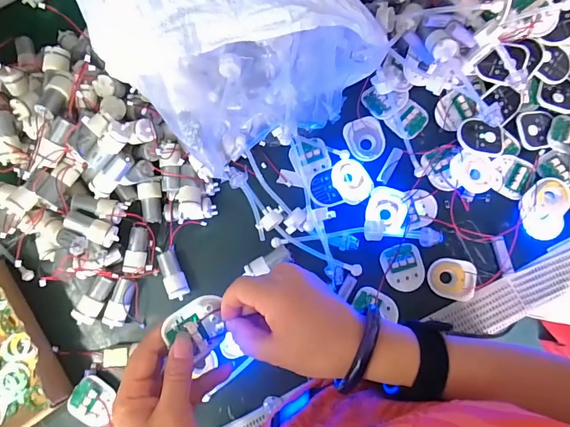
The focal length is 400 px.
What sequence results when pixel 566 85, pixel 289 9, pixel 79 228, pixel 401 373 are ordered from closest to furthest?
1. pixel 401 373
2. pixel 289 9
3. pixel 79 228
4. pixel 566 85

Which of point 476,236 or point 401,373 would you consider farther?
point 476,236

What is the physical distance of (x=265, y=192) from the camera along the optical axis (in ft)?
1.714

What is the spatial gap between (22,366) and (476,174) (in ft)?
2.076

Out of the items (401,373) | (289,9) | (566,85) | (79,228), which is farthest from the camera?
(566,85)

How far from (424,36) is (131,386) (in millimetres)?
485

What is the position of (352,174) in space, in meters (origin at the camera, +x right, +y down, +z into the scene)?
(0.088, -0.051, 0.523)

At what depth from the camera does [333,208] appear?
519 millimetres

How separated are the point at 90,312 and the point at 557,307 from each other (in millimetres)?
744

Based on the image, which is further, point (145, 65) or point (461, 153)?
point (461, 153)

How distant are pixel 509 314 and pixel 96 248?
1.706ft

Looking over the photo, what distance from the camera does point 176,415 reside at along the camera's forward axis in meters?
0.286

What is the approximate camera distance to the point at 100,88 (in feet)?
1.598

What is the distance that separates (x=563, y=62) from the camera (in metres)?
0.525

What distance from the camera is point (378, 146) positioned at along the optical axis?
0.536 meters

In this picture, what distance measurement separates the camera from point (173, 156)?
0.496 metres

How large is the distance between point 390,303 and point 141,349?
1.046 feet

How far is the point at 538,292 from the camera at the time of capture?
1.671 feet

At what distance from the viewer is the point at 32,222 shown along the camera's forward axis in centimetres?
49.2

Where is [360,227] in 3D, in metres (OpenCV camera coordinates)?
(0.096, 0.018, 0.517)

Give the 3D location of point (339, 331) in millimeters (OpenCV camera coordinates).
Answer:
(39, 85, 293)

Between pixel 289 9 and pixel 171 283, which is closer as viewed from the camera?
pixel 289 9

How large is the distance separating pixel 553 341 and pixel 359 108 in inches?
39.38
